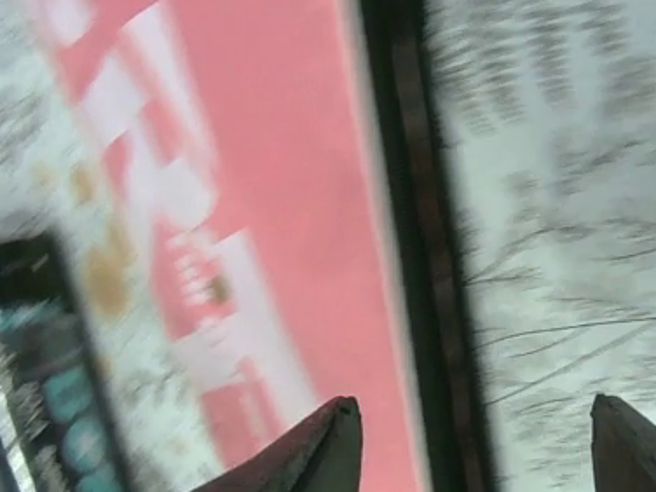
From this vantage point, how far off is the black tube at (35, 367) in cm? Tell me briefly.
It's about 42.3 cm away.
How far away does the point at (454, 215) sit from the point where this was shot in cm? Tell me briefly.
The camera is 27.0 cm from the point at (454, 215).
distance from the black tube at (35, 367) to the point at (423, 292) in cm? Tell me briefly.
Just about 24.8 cm.
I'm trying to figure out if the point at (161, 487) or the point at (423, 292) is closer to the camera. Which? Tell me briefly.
Looks like the point at (423, 292).
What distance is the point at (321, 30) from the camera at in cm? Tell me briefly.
It's about 26.3 cm away.
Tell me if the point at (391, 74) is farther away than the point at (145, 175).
Nope
